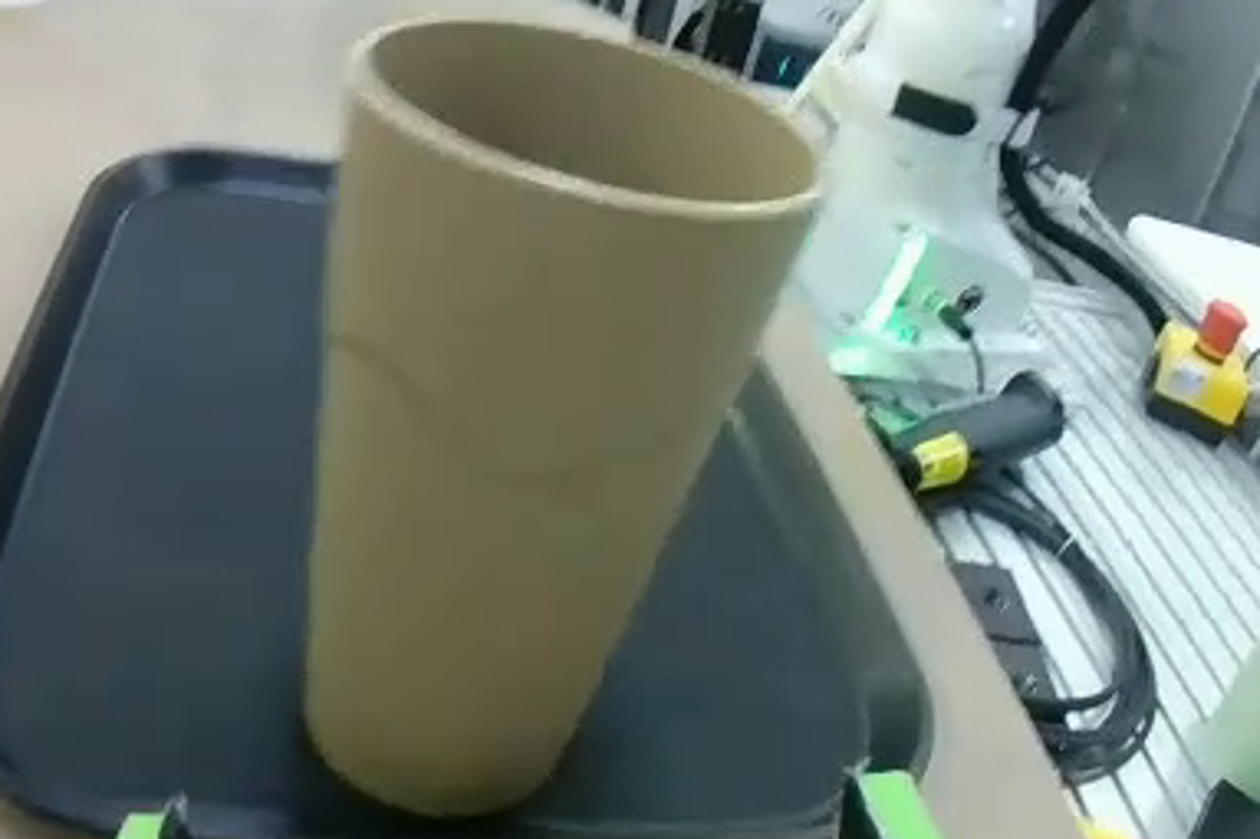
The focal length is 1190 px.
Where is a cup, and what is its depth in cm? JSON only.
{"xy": [534, 412], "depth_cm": 18.0}
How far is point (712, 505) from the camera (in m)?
0.38
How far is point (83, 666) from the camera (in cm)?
27.1
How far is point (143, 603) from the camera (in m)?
0.29
